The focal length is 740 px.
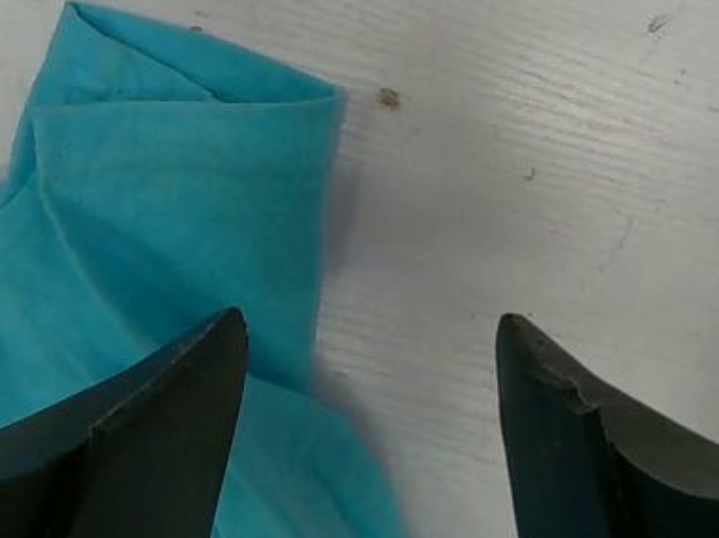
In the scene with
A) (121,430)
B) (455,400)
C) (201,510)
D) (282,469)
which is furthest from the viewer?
(455,400)

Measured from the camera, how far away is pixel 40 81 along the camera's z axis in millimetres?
202

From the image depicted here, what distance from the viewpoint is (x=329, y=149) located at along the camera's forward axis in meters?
0.194

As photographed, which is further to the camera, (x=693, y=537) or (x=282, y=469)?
(x=282, y=469)

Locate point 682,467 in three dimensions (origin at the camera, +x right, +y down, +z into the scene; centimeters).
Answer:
(3.3, 2.0, 7.3)

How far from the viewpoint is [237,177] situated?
195 mm

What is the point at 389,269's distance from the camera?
0.210 m

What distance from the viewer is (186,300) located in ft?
0.679

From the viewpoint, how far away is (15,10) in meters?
0.203

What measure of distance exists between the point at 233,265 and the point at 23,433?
0.117m

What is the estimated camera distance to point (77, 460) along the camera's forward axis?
78mm

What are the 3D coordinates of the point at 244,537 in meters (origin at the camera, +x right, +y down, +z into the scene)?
(-0.029, 0.068, 0.189)

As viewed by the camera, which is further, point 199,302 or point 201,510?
point 199,302

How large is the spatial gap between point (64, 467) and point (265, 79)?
143 millimetres

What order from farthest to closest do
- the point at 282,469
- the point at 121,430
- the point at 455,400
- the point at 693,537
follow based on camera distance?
1. the point at 455,400
2. the point at 282,469
3. the point at 121,430
4. the point at 693,537

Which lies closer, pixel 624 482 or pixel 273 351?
pixel 624 482

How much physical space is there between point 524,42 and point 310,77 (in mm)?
58

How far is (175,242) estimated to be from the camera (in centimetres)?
20.4

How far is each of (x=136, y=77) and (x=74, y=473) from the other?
147mm

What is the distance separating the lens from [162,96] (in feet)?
0.659

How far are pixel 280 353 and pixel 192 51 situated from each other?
86mm

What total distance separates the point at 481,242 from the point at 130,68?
10.7cm

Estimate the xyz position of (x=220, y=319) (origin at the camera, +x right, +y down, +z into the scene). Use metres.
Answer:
(-0.026, 0.009, 0.140)
